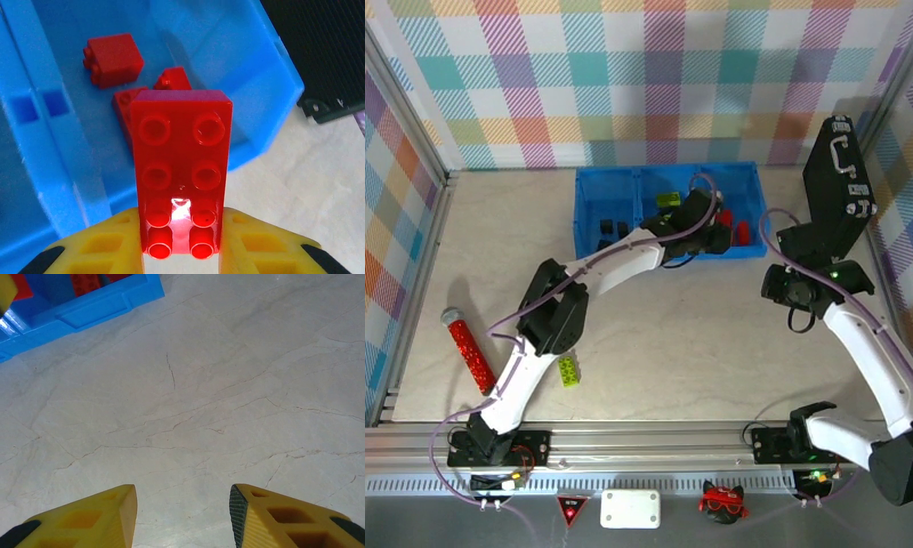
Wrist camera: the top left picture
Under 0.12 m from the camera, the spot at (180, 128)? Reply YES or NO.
YES
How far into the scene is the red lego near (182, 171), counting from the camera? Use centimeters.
~7.3 cm
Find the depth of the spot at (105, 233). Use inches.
~2.8 in
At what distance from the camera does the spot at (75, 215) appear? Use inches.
~3.5 in
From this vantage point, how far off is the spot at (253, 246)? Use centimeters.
~7.1 cm
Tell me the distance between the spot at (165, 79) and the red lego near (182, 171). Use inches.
~5.8 in
